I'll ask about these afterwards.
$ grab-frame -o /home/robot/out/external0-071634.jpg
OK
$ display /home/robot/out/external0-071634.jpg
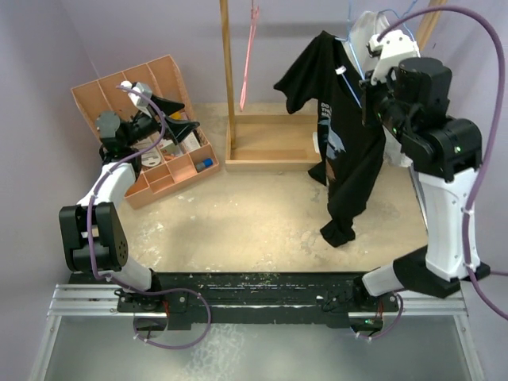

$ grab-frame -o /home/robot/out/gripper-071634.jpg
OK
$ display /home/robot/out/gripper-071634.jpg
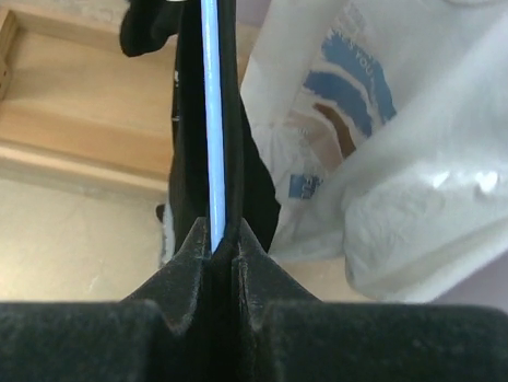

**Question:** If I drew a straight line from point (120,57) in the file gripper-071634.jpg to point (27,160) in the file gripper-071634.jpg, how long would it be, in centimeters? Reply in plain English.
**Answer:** The real-world distance between point (120,57) in the file gripper-071634.jpg and point (27,160) in the file gripper-071634.jpg is approximately 22.5 centimeters.

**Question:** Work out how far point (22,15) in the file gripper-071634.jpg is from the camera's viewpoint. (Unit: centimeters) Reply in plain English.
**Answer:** The distance between the lens and point (22,15) in the file gripper-071634.jpg is 60.4 centimeters.

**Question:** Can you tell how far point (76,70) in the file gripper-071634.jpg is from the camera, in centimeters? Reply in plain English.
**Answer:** In camera coordinates, point (76,70) in the file gripper-071634.jpg has a depth of 63.8 centimeters.

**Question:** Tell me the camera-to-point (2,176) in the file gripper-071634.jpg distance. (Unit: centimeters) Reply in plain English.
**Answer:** Seen from the camera, point (2,176) in the file gripper-071634.jpg lies at a depth of 57.5 centimeters.

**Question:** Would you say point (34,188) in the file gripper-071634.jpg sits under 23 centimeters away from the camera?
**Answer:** no

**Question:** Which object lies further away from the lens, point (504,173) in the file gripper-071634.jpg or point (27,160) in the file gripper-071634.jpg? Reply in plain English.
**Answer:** Of point (504,173) in the file gripper-071634.jpg and point (27,160) in the file gripper-071634.jpg, the more remote from the camera is point (27,160) in the file gripper-071634.jpg.

